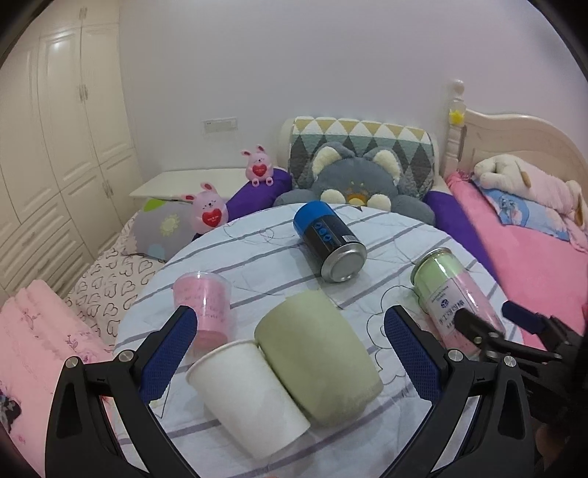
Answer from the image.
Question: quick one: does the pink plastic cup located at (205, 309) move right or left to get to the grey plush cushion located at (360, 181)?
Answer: right

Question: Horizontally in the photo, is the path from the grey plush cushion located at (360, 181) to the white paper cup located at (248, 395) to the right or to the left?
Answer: left

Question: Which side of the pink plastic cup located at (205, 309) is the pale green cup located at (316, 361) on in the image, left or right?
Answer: right

